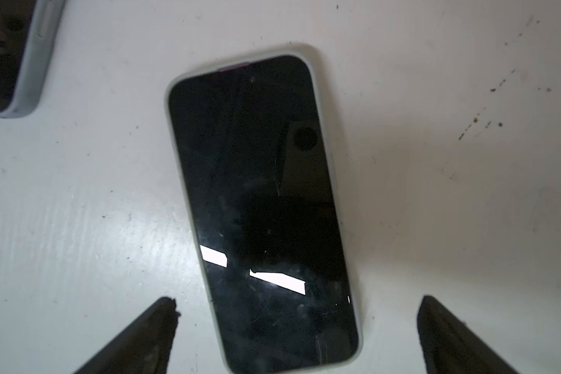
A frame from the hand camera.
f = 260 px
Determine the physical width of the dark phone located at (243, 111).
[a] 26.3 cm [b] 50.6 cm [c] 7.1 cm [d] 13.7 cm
c
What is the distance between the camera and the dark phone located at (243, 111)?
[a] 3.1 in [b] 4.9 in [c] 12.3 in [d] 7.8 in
b
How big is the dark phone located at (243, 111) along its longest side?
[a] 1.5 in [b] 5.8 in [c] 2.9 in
b
